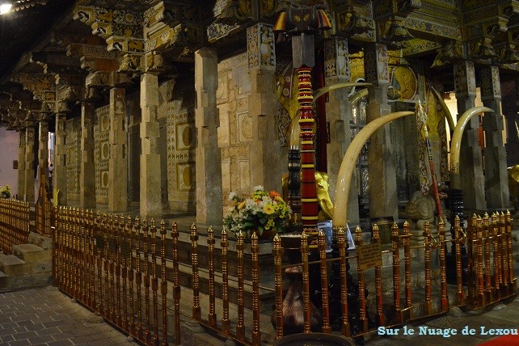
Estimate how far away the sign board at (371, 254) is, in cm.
392.4
